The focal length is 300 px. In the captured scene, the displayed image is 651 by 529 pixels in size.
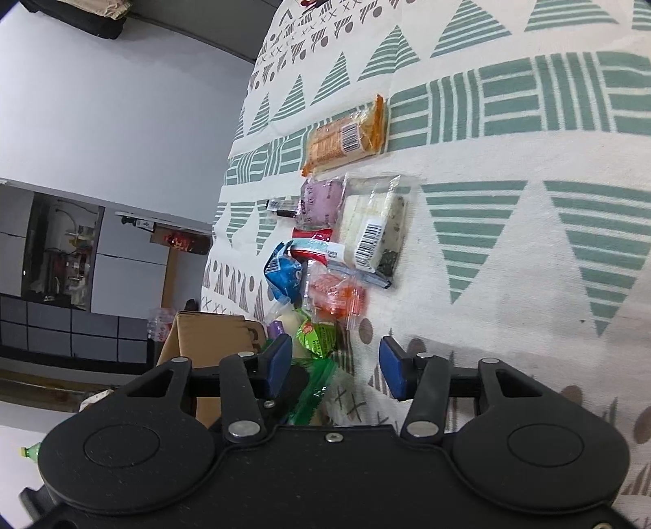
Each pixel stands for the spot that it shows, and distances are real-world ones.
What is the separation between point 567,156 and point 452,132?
7.9cm

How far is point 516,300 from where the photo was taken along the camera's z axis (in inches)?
5.09

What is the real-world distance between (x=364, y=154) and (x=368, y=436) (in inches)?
8.25

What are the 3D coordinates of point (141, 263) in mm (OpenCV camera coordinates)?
(-1591, -34, 2141)

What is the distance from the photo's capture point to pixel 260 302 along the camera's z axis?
1.068 feet

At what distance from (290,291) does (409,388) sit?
0.579 feet

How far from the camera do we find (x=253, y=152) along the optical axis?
409mm

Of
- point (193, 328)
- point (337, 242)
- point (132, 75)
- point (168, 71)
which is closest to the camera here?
point (337, 242)

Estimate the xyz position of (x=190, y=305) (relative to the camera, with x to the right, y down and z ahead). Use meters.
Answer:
(-0.895, 0.237, 1.731)

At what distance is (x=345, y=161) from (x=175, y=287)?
7.871 ft

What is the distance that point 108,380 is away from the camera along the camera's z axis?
90.36 inches

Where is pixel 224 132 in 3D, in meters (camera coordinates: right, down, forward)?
(-0.543, -0.663, 1.323)

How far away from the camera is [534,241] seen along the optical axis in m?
0.13

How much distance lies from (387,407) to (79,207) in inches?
122.07

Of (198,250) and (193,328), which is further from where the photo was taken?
(198,250)

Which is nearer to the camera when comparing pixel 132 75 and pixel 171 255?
pixel 132 75

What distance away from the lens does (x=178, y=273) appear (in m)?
2.20

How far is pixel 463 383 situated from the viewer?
0.09 metres

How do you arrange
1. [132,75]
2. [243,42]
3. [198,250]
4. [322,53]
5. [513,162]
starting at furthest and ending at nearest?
[198,250]
[243,42]
[132,75]
[322,53]
[513,162]

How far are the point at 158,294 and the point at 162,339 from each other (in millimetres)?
412

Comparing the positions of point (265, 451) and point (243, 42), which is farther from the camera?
point (243, 42)

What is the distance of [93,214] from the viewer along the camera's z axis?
6.988 ft

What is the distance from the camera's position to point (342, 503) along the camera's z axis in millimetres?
38
